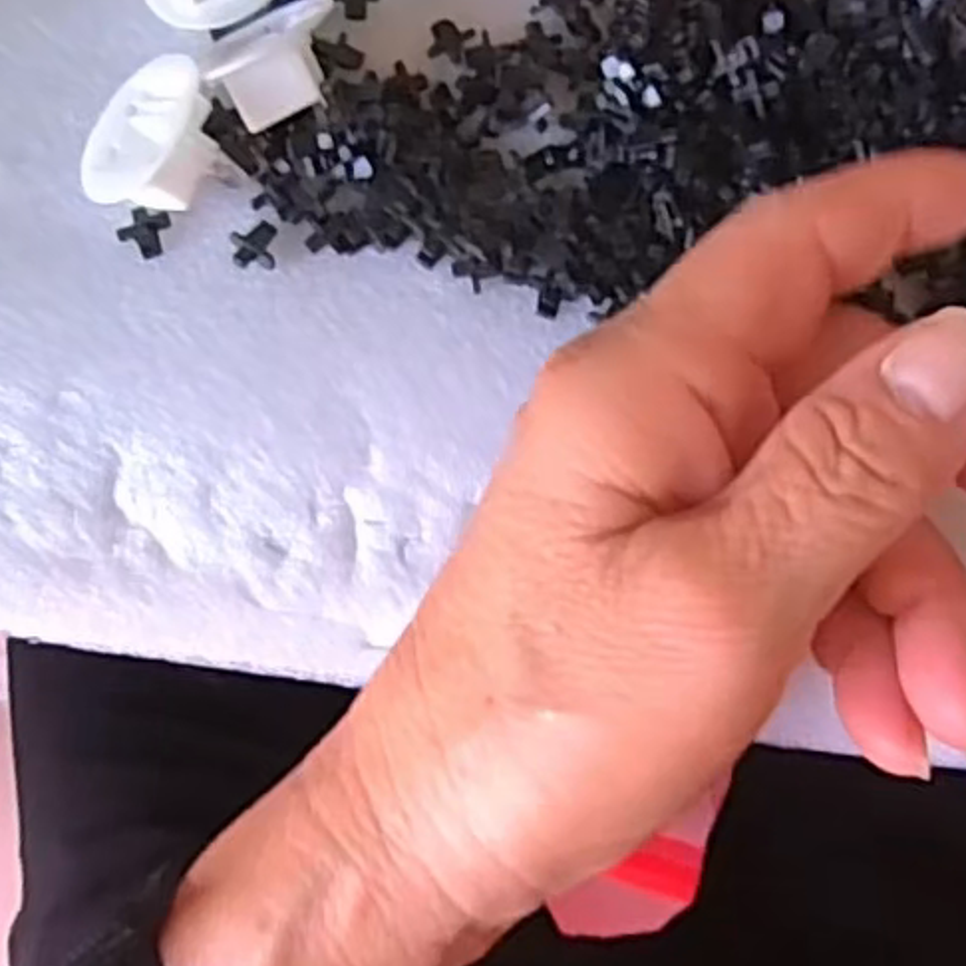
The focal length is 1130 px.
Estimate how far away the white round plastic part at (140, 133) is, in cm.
23.0
